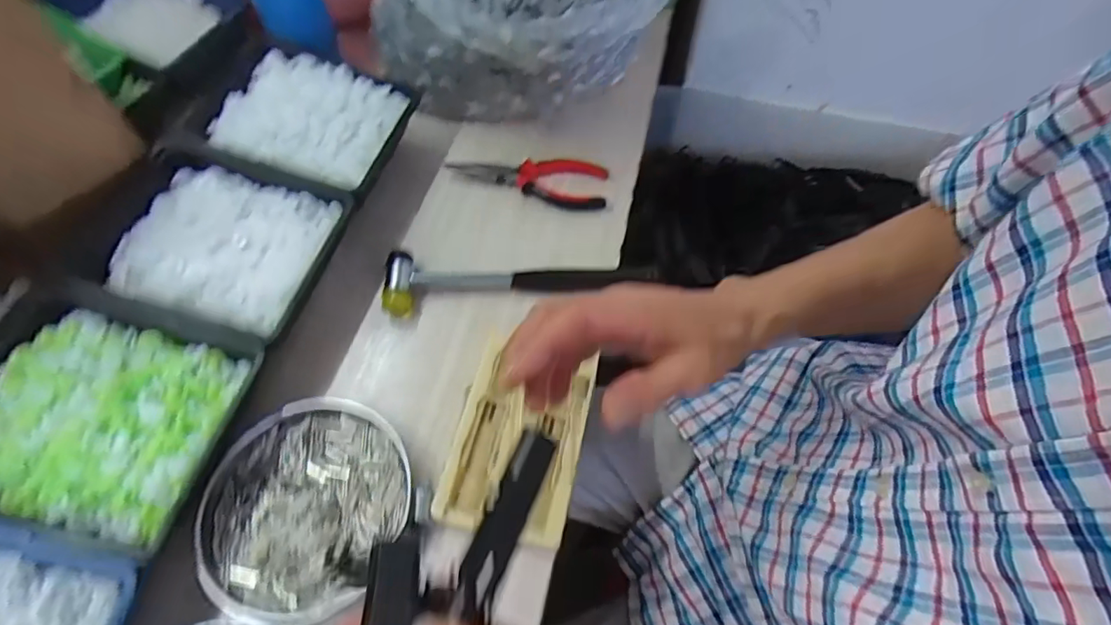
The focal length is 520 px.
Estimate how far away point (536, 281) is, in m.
0.444
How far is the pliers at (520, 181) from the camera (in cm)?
52.2
